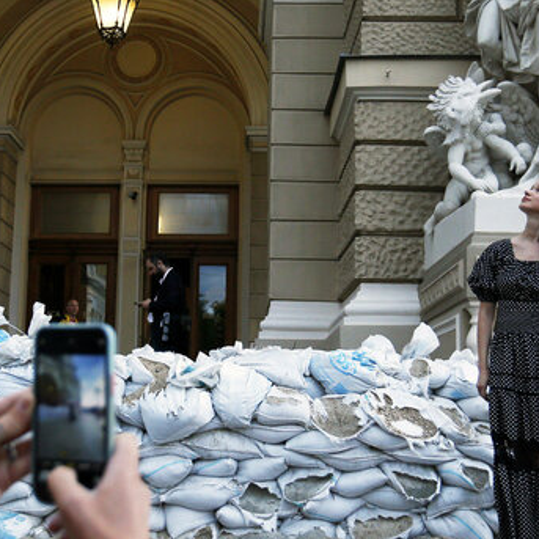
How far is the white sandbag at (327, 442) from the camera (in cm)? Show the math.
Opposite edges: (294, 436), (361, 446)
True size ≈ 29.7 cm
Size in the image = √((361 - 294)² + (446 - 436)²) = 68 px
Focal length ≈ 920 px
Depth = focal length · true size / size in the image = 920 · 29.7 / 68 = 401.8 cm
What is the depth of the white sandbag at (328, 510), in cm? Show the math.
Opposite edges: (301, 510), (364, 502)
True size ≈ 27.6 cm
Size in the image = √((364 - 301)² + (510 - 502)²) = 64 px
Depth = focal length · true size / size in the image = 920 · 27.6 / 64 = 396.8 cm
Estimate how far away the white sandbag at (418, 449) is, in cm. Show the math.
Opposite edges: (391, 458), (455, 447)
True size ≈ 28.2 cm
Size in the image = √((455 - 391)² + (458 - 447)²) = 65 px
Depth = focal length · true size / size in the image = 920 · 28.2 / 65 = 399.1 cm
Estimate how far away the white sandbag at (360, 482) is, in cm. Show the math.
Opposite edges: (331, 489), (388, 479)
True size ≈ 25.2 cm
Size in the image = √((388 - 331)² + (489 - 479)²) = 58 px
Depth = focal length · true size / size in the image = 920 · 25.2 / 58 = 399.7 cm
